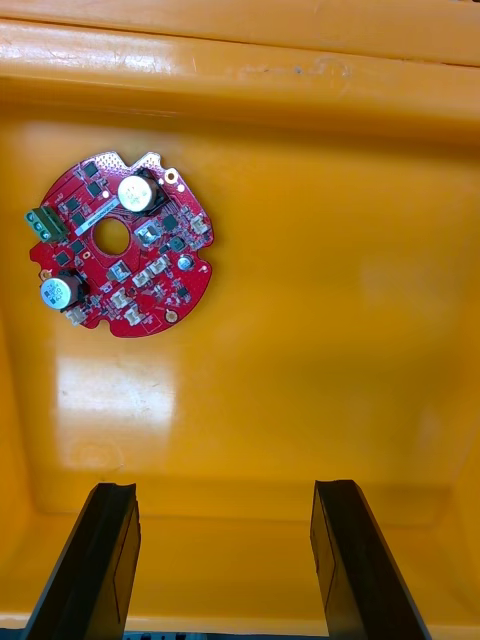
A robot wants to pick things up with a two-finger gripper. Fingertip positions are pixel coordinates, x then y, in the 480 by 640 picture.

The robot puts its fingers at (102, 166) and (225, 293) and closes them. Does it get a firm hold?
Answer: Yes

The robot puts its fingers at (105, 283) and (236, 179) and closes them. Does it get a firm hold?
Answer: No

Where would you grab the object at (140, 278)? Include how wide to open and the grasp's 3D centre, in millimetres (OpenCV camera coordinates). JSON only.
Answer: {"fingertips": [[27, 285], [97, 148]], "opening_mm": 83, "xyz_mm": [-86, -44, 196]}

